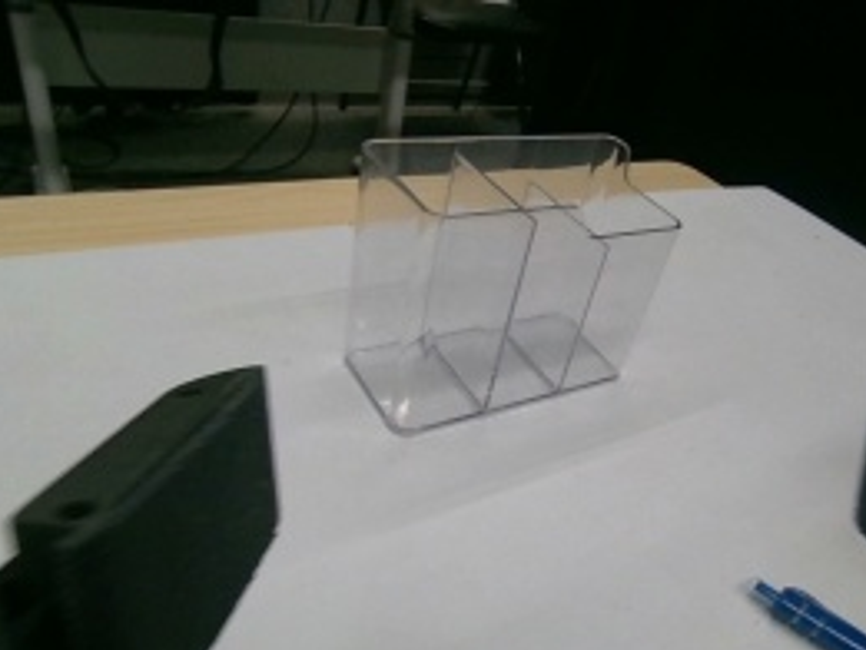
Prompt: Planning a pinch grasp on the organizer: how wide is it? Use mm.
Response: Roughly 132 mm.

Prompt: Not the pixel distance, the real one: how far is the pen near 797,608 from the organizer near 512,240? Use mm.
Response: Roughly 172 mm.

